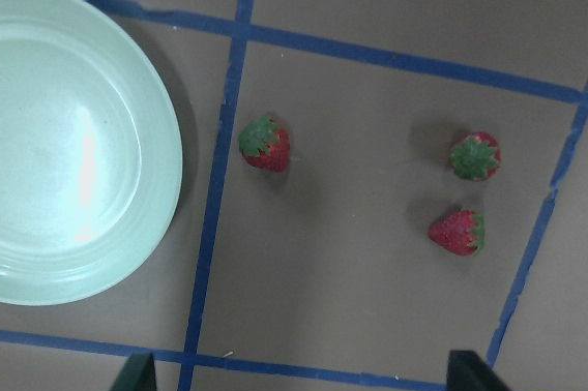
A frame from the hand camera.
> The plate at (53, 139): lateral and vertical shift needed to align the TCP?
15.0 centimetres left and 7.5 centimetres up.
> Determine the lateral and vertical displacement of the end effector required to align it with the strawberry at (264, 139) in the end effector's frame.
1.5 centimetres left and 7.5 centimetres up.
> How much distance separates the camera from the plate at (53, 139)?
Around 30.8 centimetres.
> Compute the depth of the strawberry at (264, 139) in camera coordinates.
Around 29.5 centimetres.
